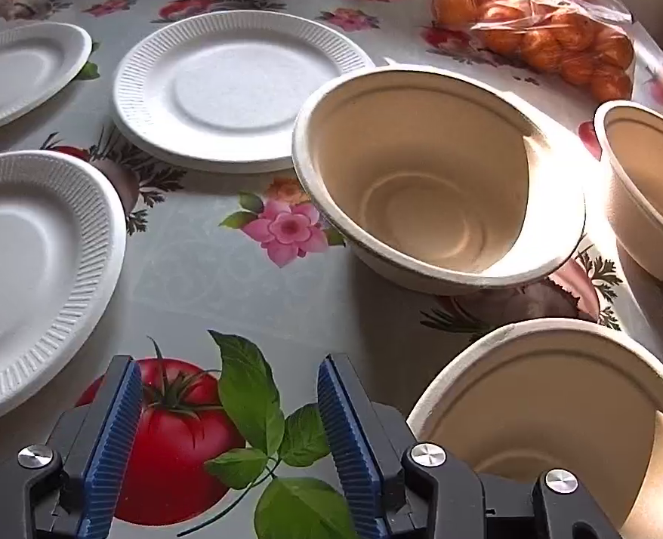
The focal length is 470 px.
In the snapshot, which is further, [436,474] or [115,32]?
[115,32]

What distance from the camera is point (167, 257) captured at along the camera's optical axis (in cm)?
20.6

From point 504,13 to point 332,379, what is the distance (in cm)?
37.4

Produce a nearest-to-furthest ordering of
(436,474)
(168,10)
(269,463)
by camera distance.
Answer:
1. (436,474)
2. (269,463)
3. (168,10)

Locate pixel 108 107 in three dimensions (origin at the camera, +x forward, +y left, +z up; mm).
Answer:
(275, 148, 111)

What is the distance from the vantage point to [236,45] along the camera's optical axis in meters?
0.309

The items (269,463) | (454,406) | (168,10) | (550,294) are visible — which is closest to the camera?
(454,406)

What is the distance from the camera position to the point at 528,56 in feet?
1.160

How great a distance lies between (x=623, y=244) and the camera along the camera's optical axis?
22.4 cm

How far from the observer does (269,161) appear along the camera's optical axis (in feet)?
0.773

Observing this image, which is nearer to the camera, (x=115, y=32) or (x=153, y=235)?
(x=153, y=235)

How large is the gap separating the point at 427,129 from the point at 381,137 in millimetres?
26

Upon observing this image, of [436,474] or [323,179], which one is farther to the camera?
[323,179]

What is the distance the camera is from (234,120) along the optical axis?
26.7 cm

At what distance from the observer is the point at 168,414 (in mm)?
163

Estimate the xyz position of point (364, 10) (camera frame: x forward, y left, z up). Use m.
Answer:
(0.397, -0.042, 0.244)

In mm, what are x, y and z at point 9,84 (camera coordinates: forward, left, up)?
(283, 250, 149)

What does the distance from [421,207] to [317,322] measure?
82 millimetres

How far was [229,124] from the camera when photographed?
0.264 meters

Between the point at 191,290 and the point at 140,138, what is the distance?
0.102 m

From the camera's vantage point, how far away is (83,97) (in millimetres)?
282
